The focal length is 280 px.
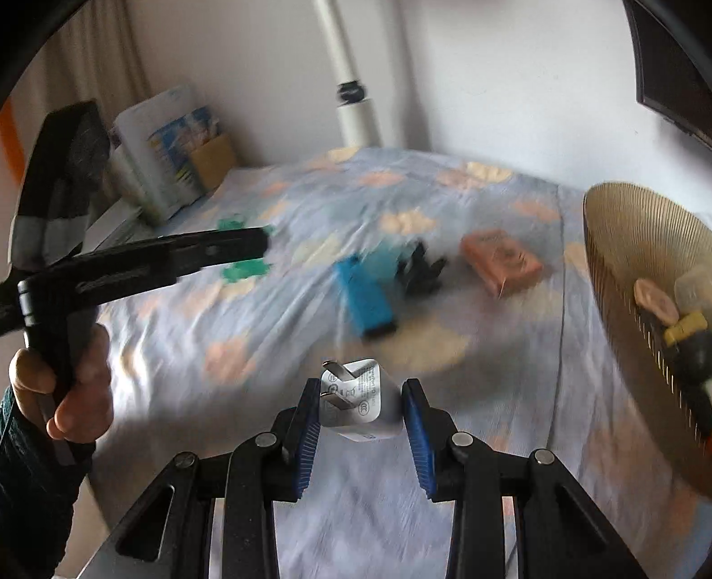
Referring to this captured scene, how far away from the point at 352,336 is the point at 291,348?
0.044m

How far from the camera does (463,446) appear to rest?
0.065 meters

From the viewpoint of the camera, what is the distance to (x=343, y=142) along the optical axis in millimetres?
436

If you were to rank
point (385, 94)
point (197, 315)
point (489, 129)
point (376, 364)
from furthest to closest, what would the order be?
1. point (385, 94)
2. point (489, 129)
3. point (197, 315)
4. point (376, 364)

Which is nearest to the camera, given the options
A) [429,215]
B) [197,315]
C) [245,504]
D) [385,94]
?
[245,504]

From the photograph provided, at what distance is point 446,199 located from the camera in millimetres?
292

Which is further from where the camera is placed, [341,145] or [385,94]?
[341,145]

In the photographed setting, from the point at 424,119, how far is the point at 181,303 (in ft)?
1.320

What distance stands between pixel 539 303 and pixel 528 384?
67 millimetres

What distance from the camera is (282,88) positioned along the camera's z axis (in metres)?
0.401

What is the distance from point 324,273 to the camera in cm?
24.0

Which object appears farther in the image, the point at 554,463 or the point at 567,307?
the point at 567,307

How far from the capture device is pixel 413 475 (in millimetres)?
112

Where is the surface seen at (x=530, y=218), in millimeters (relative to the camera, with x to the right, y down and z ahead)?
(178, -77, 239)

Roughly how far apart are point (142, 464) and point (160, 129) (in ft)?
2.043

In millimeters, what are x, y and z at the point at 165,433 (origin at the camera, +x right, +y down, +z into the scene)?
(-144, 104, 151)

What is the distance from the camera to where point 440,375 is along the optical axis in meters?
0.149

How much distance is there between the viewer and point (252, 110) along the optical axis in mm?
461

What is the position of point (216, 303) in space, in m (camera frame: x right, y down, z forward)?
(-0.135, 0.011, 0.246)

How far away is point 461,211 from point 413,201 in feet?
0.182

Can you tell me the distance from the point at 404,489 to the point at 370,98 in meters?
0.468

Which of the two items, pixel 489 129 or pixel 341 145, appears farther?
pixel 341 145

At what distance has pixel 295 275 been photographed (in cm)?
24.8
